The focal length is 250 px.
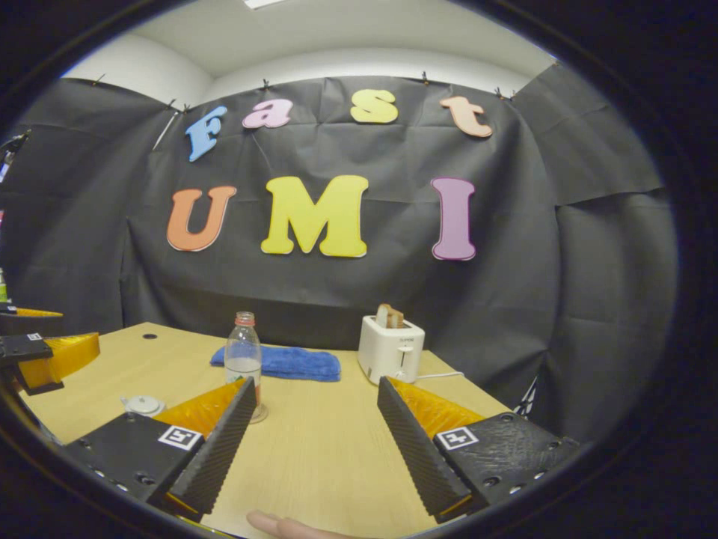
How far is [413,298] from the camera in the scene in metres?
0.731

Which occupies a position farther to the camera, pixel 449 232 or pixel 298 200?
pixel 298 200

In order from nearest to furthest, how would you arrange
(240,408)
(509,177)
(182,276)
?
1. (240,408)
2. (509,177)
3. (182,276)

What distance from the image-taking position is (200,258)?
0.776 metres

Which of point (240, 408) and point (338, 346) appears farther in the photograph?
point (338, 346)

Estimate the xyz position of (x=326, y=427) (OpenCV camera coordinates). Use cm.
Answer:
(-4.3, 31.2, 33.0)

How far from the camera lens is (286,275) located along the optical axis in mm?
755

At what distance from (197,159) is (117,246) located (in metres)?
0.663

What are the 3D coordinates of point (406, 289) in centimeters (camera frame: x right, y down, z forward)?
(14.8, 6.8, 72.9)

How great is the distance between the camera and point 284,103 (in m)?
0.840

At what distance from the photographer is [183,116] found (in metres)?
0.885

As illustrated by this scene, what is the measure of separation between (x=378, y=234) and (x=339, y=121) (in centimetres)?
58.4

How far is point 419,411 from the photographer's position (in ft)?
0.314

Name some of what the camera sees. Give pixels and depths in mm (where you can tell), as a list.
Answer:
- water bottle (244, 359)
- teapot (142, 405): 166 mm

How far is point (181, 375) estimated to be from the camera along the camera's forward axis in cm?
39.9

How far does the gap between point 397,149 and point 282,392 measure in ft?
3.020

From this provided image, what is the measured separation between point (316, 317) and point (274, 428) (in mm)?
466

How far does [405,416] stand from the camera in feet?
0.298
